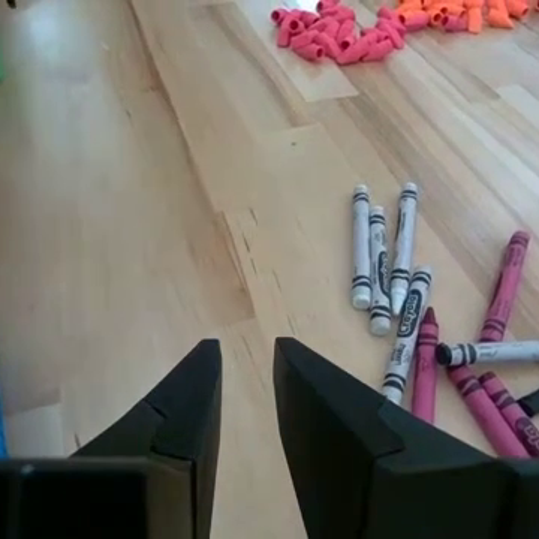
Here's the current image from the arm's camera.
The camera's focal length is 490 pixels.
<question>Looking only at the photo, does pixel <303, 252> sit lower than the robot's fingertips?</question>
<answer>No.</answer>
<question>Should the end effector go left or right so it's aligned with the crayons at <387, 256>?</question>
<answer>Right.</answer>
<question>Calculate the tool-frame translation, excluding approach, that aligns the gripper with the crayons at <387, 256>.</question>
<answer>81 mm to the right, 23 mm down.</answer>
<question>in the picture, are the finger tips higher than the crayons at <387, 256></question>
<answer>No.</answer>
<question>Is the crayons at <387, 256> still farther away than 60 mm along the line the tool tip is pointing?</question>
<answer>Yes.</answer>
